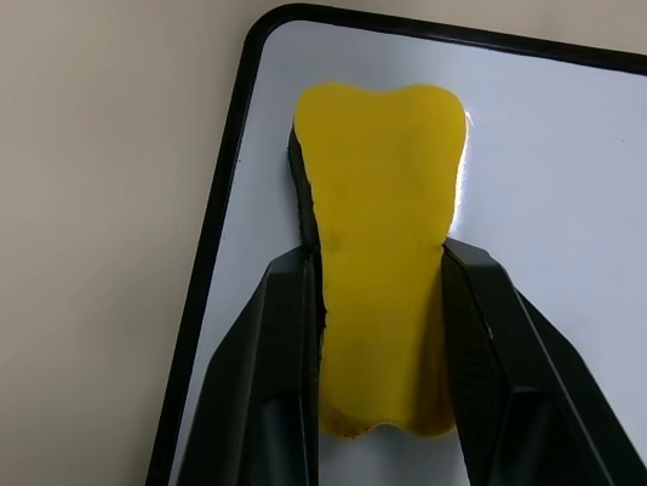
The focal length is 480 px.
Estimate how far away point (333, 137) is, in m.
0.10
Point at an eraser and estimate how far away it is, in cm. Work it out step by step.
Position in the image: (381, 218)
Edge pixels: (379, 92), (379, 426)
Apparent span = 426 - 92 = 334 px
Physical span: about 6.6 cm
Depth = focal length * physical span / apparent span = 480 * 6.6 / 334 = 9.5 cm
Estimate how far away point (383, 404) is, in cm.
8.8
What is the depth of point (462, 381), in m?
0.08
